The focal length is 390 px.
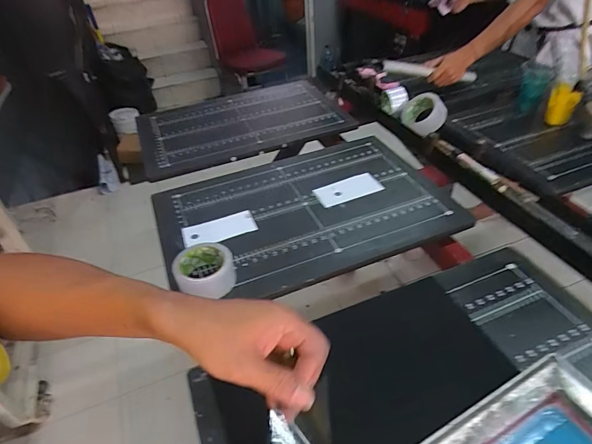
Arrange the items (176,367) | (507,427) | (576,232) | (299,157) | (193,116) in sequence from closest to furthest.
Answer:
(507,427) < (576,232) < (299,157) < (193,116) < (176,367)

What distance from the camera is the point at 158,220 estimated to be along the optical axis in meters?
0.851

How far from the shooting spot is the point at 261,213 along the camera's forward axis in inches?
33.08

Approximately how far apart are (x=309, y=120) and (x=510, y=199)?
59.9cm

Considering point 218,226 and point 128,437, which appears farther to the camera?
point 128,437

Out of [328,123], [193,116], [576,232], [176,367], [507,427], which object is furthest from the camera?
[176,367]

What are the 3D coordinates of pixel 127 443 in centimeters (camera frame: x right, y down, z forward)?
(-59.0, 77.6, 135.5)

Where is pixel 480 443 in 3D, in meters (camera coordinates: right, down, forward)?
(0.209, 0.251, 0.439)

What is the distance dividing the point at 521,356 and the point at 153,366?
1.410 metres

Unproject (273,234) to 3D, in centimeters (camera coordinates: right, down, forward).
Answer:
(-4.7, 2.5, 79.2)

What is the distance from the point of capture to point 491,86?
4.277 ft

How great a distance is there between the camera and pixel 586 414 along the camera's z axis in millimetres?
462

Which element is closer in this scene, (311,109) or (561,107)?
(561,107)

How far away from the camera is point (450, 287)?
641 millimetres

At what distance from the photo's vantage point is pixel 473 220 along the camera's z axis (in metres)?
0.779

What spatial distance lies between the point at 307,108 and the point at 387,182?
1.695 feet

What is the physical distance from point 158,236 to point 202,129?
0.502 meters

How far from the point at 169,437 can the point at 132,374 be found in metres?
0.338

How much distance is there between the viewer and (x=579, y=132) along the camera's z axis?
1009mm

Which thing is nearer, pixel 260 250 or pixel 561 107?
pixel 260 250

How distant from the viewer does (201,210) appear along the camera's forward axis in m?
0.856

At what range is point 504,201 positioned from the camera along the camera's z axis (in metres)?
0.828

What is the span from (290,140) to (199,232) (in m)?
0.441
